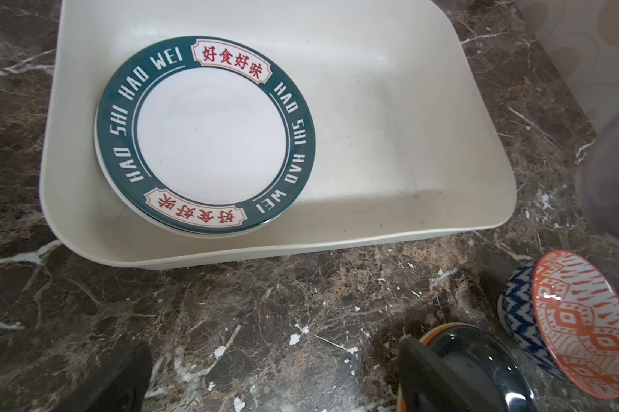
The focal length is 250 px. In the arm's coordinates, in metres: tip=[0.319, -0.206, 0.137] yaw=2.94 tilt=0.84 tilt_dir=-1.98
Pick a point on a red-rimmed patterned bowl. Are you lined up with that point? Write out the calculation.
Red-rimmed patterned bowl: pixel (560, 311)
Spot straight below the gripper: (235, 332)
Offset right in the image ≈ 0.345 m
Offset up in the image ≈ 0.012 m
Image right, in the arm's axes = (cos(yaw), sin(yaw)) = (cos(2.94), sin(2.94)) = (-0.980, 0.200)
Image up, in the arm's axes = (-sin(yaw), cos(yaw)) = (-0.200, -0.980)
Move = offset right × image right + offset up × image up = 0.345 × (-0.980, 0.200) + 0.012 × (-0.200, -0.980) = (-0.340, 0.057) m
Goal = tip + move = (0.319, -0.206) + (-0.340, 0.057) = (-0.021, -0.149) m
Length of the move = √((-0.340)² + 0.057²) = 0.345 m
Lined up (within 0.02 m)? 0.345 ≥ 0.02, so no
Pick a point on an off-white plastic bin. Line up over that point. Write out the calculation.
Off-white plastic bin: pixel (413, 175)
Spot straight below the gripper: (235, 332)
Offset right in the image ≈ 0.202 m
Offset up in the image ≈ 0.156 m
Image right, in the arm's axes = (cos(yaw), sin(yaw)) = (cos(2.94), sin(2.94)) = (-0.980, 0.200)
Image up, in the arm's axes = (-sin(yaw), cos(yaw)) = (-0.200, -0.980)
Move = offset right × image right + offset up × image up = 0.202 × (-0.980, 0.200) + 0.156 × (-0.200, -0.980) = (-0.229, -0.112) m
Goal = tip + move = (0.319, -0.206) + (-0.229, -0.112) = (0.090, -0.318) m
Length of the move = √((-0.229)² + (-0.112)²) = 0.255 m
Lined up to begin with (within 0.02 m)? 0.255 ≥ 0.02, so no
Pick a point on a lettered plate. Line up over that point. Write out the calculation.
Lettered plate: pixel (205, 128)
Spot straight below the gripper: (235, 332)
Offset right in the image ≈ -0.037 m
Offset up in the image ≈ 0.161 m
Image right, in the arm's axes = (cos(yaw), sin(yaw)) = (cos(2.94), sin(2.94)) = (-0.980, 0.200)
Image up, in the arm's axes = (-sin(yaw), cos(yaw)) = (-0.200, -0.980)
Move = offset right × image right + offset up × image up = -0.037 × (-0.980, 0.200) + 0.161 × (-0.200, -0.980) = (0.004, -0.165) m
Goal = tip + move = (0.319, -0.206) + (0.004, -0.165) = (0.323, -0.371) m
Length of the move = √(0.004² + (-0.165)²) = 0.165 m
Lined up to begin with (within 0.02 m)? 0.165 ≥ 0.02, so no
